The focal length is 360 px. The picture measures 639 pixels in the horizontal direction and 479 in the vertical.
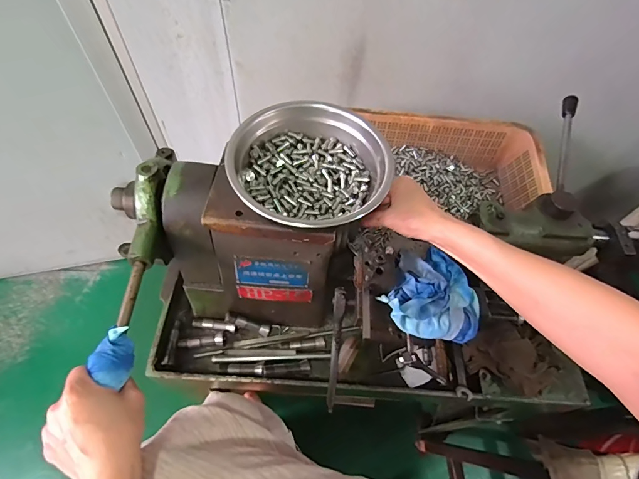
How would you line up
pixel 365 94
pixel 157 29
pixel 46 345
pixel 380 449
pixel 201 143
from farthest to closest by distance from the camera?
pixel 46 345 > pixel 380 449 > pixel 201 143 > pixel 365 94 > pixel 157 29

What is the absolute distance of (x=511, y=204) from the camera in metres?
0.73

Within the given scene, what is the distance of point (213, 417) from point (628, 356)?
0.40 metres

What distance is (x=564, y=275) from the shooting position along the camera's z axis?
32.2cm

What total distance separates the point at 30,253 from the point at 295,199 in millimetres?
1327

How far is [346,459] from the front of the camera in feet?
3.59

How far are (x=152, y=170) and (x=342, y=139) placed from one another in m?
0.23

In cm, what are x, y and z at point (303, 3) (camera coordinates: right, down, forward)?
(-2.9, -43.2, 65.0)

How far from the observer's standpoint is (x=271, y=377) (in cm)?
55.1

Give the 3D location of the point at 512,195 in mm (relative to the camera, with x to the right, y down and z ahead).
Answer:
(398, -90, 734)

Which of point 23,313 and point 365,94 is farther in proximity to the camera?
point 23,313

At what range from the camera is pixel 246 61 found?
0.74 metres

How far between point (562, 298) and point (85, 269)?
1553mm

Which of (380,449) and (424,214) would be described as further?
(380,449)

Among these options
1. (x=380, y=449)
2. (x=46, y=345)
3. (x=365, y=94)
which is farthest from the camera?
(x=46, y=345)

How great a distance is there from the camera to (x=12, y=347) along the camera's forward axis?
122.5 centimetres

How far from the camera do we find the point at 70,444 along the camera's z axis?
291mm

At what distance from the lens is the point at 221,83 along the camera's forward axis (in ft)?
2.58

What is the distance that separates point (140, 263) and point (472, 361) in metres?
0.52

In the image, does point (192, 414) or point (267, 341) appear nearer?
point (192, 414)

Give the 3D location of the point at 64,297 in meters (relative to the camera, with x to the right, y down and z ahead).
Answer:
(-0.948, 0.216, 1.327)

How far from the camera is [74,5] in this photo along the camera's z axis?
0.64 meters

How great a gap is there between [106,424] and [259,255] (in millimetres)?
230
